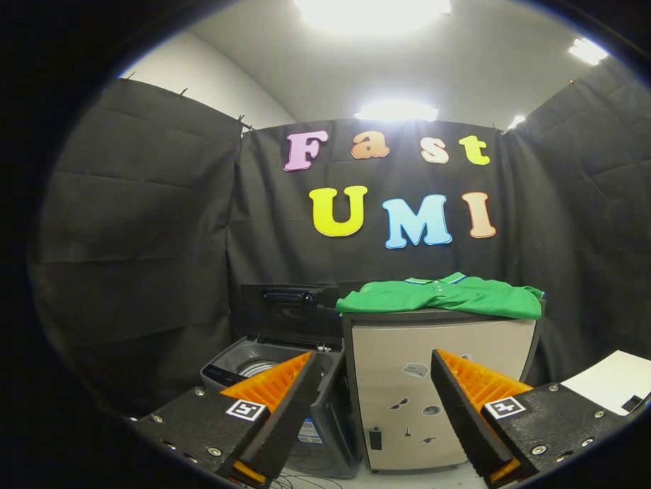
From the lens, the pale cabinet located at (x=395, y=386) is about 14.5 in away.
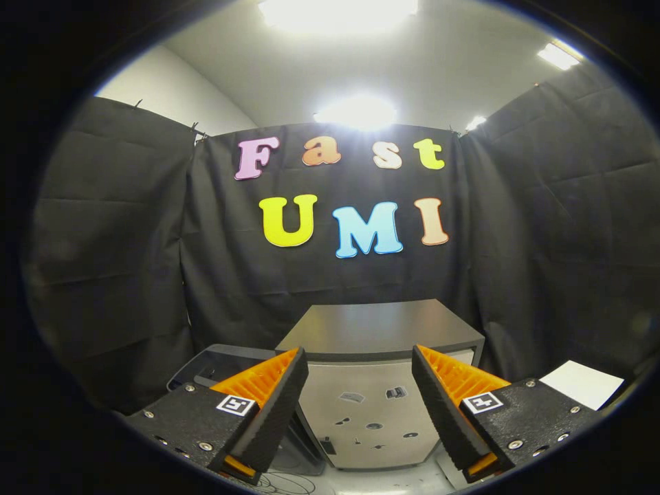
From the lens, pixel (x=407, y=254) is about 44.3 in away.
